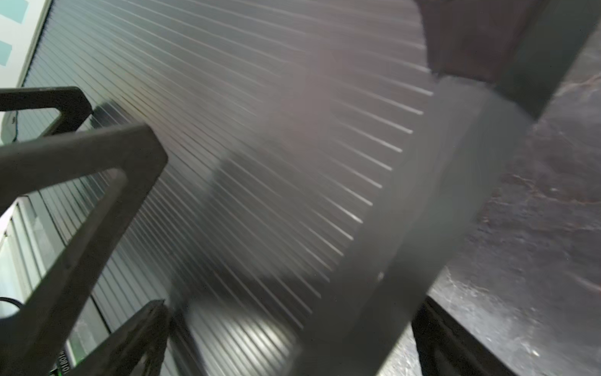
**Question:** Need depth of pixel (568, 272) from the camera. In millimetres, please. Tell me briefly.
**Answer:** The estimated depth of pixel (568, 272) from the camera is 126 mm.

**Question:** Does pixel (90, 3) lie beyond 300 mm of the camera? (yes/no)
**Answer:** no

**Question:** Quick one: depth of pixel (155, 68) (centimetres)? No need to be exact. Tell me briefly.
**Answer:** The distance from the camera to pixel (155, 68) is 12 cm.

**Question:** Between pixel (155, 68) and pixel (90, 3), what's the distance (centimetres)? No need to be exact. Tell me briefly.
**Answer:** The real-world distance between pixel (155, 68) and pixel (90, 3) is approximately 11 cm.

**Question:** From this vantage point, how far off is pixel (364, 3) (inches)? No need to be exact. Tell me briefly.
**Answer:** Pixel (364, 3) is at a depth of 3 in.

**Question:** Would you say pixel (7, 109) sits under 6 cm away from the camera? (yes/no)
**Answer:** no

